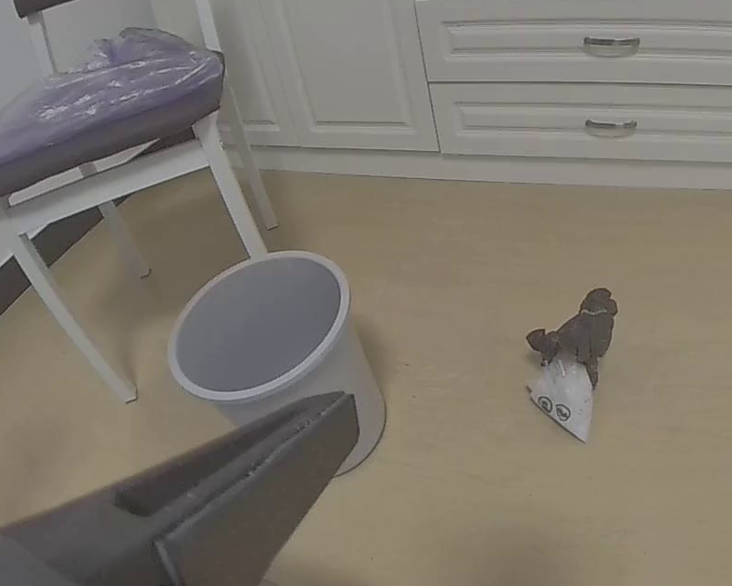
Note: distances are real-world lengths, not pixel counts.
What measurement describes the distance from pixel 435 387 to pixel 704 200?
0.686 m

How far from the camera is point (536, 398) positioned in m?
0.647

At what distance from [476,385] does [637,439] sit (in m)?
0.245

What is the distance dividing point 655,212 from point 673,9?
0.425 meters

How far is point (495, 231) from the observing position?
97.3 centimetres

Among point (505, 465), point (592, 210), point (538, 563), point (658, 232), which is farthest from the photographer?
point (592, 210)

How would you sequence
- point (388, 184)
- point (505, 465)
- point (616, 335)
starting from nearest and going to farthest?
point (505, 465), point (616, 335), point (388, 184)

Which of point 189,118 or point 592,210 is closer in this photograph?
point 189,118

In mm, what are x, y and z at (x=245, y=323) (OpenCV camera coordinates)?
(-170, 44, 724)

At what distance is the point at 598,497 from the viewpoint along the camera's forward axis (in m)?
0.551

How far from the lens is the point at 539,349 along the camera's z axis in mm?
641

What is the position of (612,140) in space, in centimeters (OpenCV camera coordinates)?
(49.8, -30.5, 86.7)

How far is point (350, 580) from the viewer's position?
1.943 feet

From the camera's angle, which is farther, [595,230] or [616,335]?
[595,230]

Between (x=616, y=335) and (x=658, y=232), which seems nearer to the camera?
(x=616, y=335)

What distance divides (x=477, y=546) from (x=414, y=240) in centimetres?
61.5

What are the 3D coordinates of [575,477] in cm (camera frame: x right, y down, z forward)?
(24.6, 24.8, 58.0)

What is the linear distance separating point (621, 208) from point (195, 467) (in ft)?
3.306

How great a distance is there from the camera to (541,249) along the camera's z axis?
2.928ft

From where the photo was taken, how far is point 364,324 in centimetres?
89.3

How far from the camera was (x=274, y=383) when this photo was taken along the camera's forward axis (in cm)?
52.5

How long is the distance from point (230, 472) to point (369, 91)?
3.602ft

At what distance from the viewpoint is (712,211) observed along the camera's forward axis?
31.63 inches
